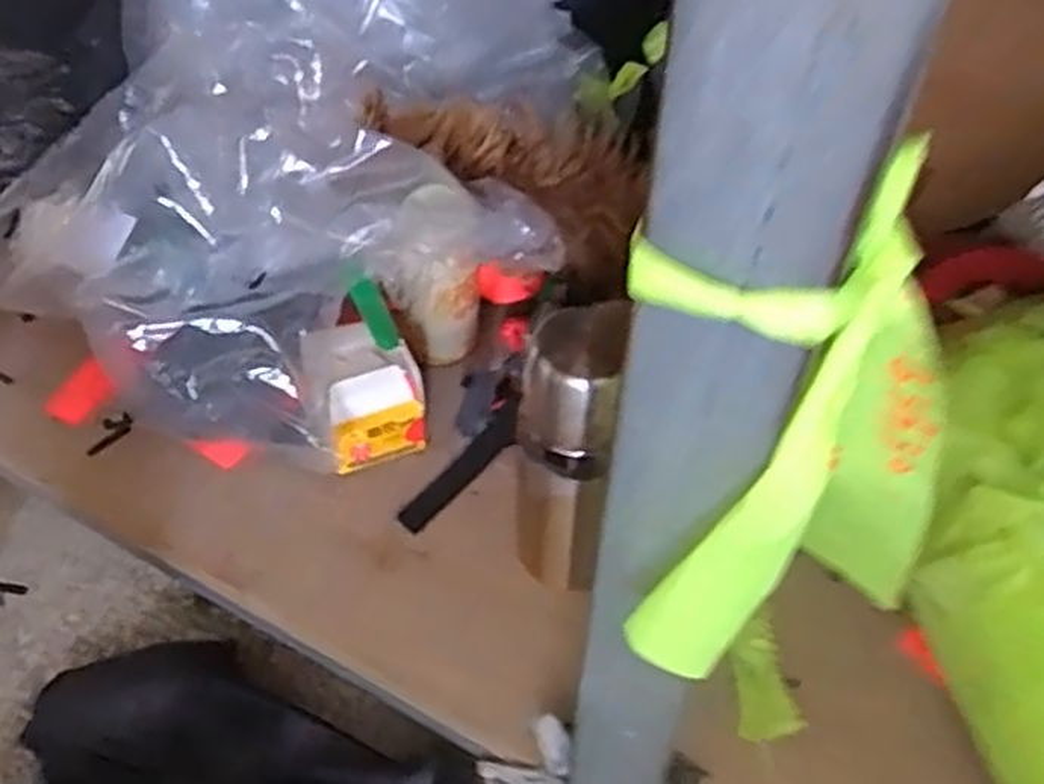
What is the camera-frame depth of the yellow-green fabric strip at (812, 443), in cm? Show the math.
Edge pixels: (929, 136), (639, 657)
Actual size parallel to the image plane ≈ 18.5 cm
Apparent size = √((929 − 639)² + (657 − 136)²) = 596 px
Focal length ≈ 930 px
Distance from the camera = focal length × actual size ÷ apparent size = 930 × 18.5 ÷ 596 = 28.9 cm
